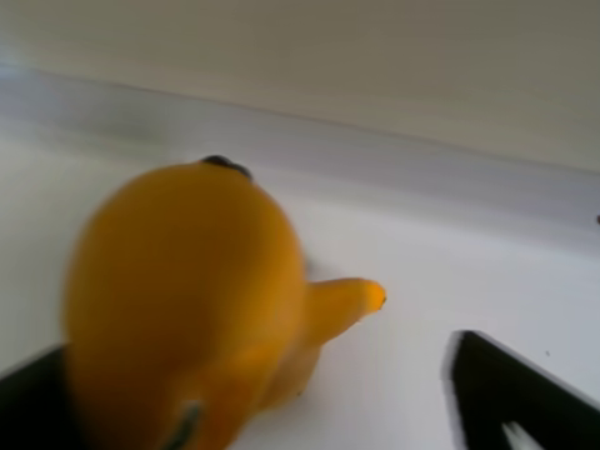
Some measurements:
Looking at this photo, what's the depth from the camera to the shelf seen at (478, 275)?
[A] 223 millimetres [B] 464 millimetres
[A]

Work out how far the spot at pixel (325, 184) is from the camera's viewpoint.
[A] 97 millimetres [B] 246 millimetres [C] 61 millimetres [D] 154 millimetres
[B]

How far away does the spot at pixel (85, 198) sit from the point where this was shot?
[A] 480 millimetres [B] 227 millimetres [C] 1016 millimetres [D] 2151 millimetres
[B]

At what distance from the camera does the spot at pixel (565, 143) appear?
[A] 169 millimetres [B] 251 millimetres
[B]

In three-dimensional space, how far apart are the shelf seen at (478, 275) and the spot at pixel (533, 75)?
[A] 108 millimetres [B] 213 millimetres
[A]

